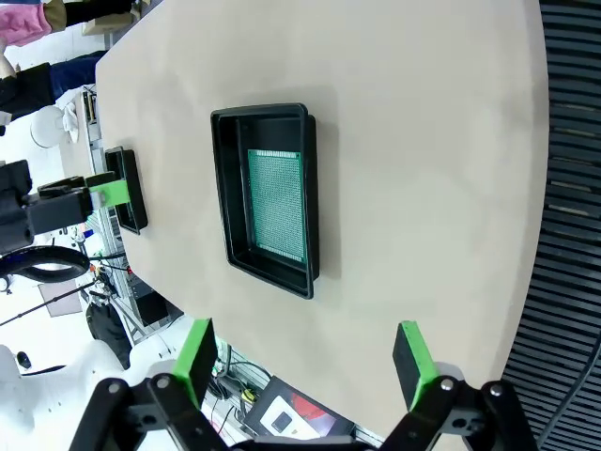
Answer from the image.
Q1. For the board at (278, 203) and the surface at (421, 50), whose distance to the camera is larger?
A1. The board at (278, 203) is further away.

Q2. Which is farther away in this picture, the surface at (530, 410) or the surface at (262, 208)?
A2. I'd go with the surface at (262, 208).

Q3. How long would a straight line from the surface at (107, 386) to the surface at (447, 38) be?
A3. Roughly 26.8 centimetres.

Q4. Quick one: depth of the surface at (447, 38)?
A4. Approximately 19.1 centimetres.

Q5. I'd like to know the distance between the surface at (421, 50) and the board at (278, 203).
A5. About 21.7 centimetres.

